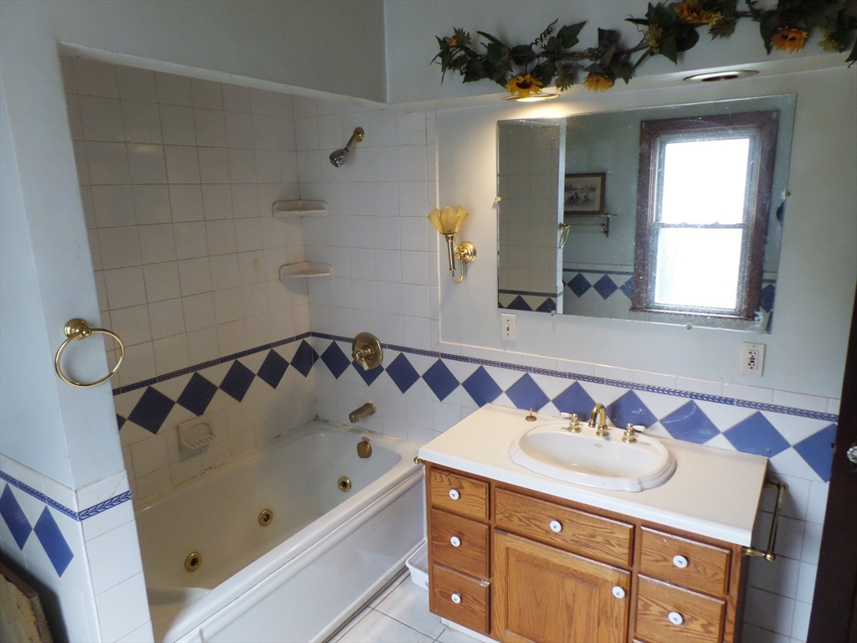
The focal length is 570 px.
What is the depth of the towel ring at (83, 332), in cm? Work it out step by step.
Endpoints: (56, 353), (125, 353)
Actual size ≈ 16.1 cm
Size in pixels = 125 - 56 = 69 px
Depth = focal length * actual size / size in pixels = 570 * 16.1 / 69 = 133.0 cm
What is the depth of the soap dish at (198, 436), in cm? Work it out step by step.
Endpoints: (177, 436), (215, 436)
Actual size ≈ 17.0 cm
Size in pixels = 215 - 177 = 38 px
Depth = focal length * actual size / size in pixels = 570 * 17.0 / 38 = 255.0 cm
